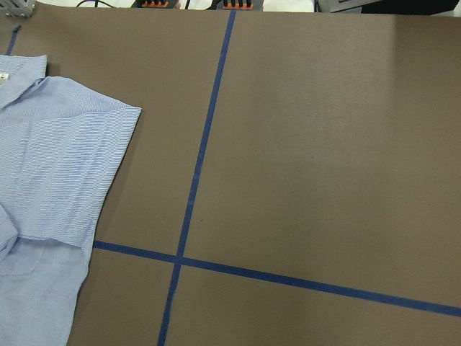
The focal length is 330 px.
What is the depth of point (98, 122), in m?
0.526
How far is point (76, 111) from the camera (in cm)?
54.0
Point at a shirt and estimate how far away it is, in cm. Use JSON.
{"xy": [66, 133], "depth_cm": 53.1}
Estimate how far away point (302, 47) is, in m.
0.502
